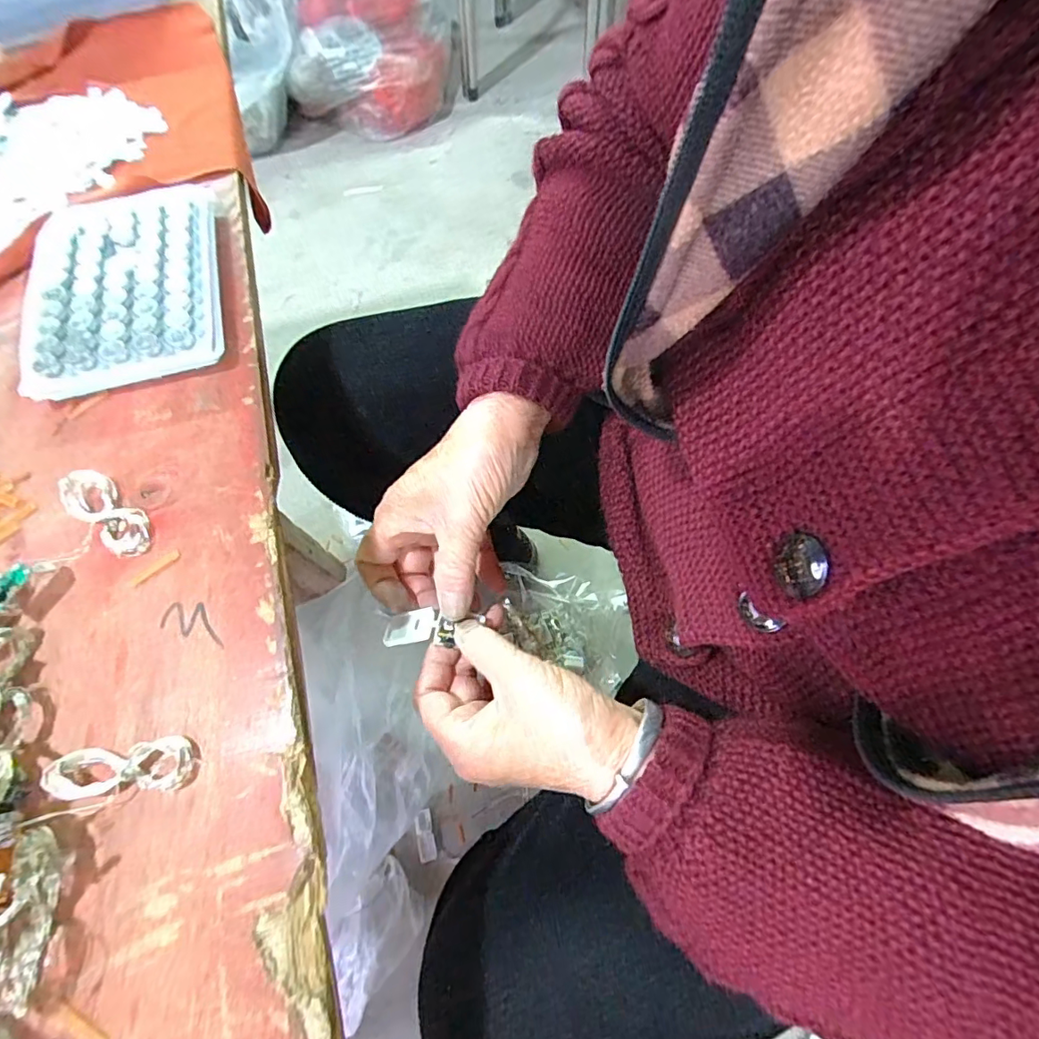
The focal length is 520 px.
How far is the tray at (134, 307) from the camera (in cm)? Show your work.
Opposite edges: (119, 197), (118, 388)
Real span: about 10.3 cm
Span in the image = sqrt((119 - 118)^2 + (388 - 197)^2) = 191 px
Depth = focal length * real span / span in the image = 520 * 10.3 / 191 = 28.0 cm
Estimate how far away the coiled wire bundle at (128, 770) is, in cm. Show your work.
Opposite edges: (39, 782), (200, 758)
Real span: about 6.0 cm
Span in the image = sqrt((200 - 39)^2 + (782 - 758)^2) = 163 px
Depth = focal length * real span / span in the image = 520 * 6.0 / 163 = 19.1 cm
